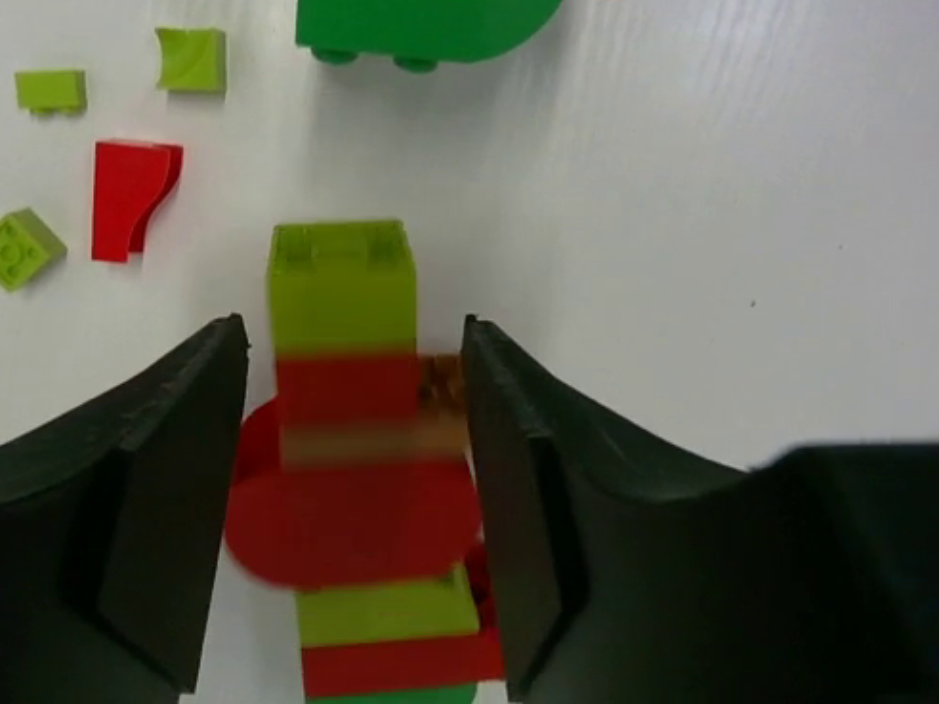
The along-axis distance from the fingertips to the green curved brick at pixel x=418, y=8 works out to 3.4 centimetres.
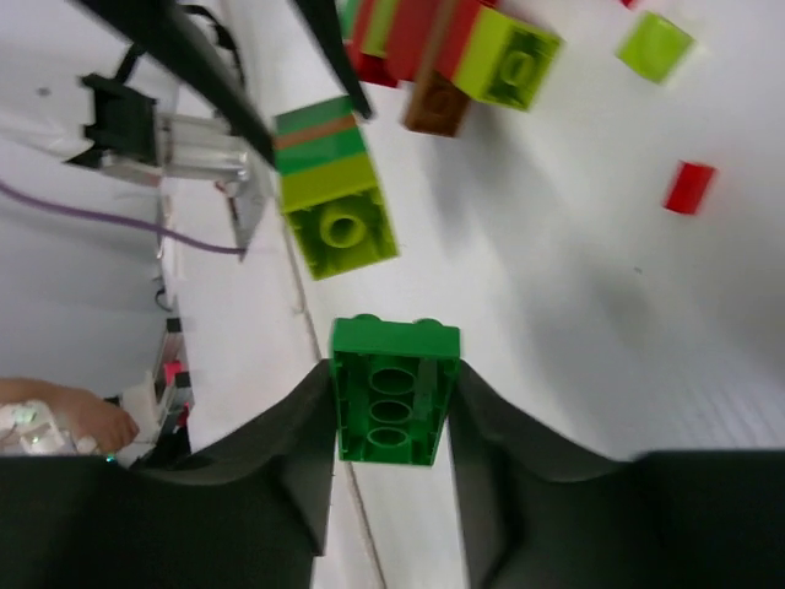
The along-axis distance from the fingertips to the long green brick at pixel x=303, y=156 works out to 6.4 centimetres.
